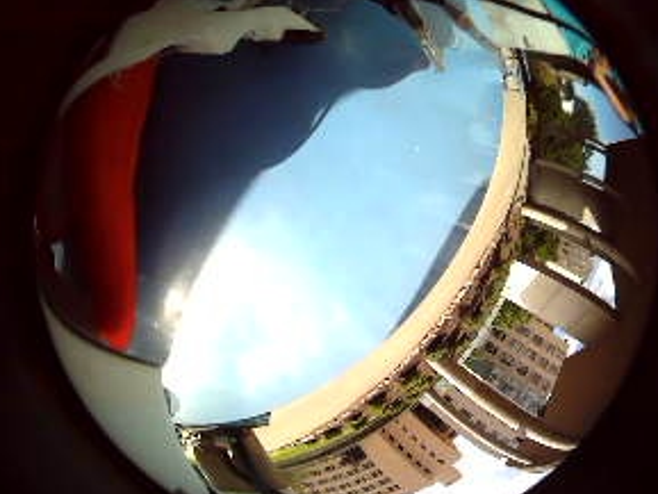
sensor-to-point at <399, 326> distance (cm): 20
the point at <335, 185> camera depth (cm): 8
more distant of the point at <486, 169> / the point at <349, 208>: point at <486, 169>
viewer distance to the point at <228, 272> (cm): 7
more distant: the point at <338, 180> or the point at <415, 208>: point at <415, 208>
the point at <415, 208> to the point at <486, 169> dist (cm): 16
